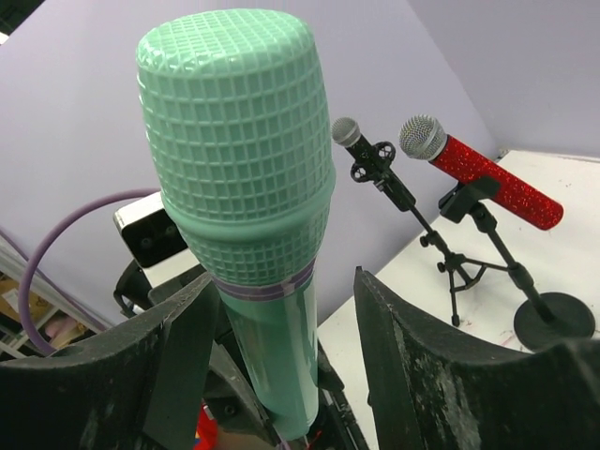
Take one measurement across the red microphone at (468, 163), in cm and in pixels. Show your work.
True span ≈ 22.8 cm
Edge pixels: (402, 127), (562, 215)
Span in the image = √((562 - 402)² + (215 - 127)²) = 183 px
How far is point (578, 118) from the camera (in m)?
0.719
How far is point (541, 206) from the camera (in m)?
0.445
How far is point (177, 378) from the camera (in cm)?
9.2
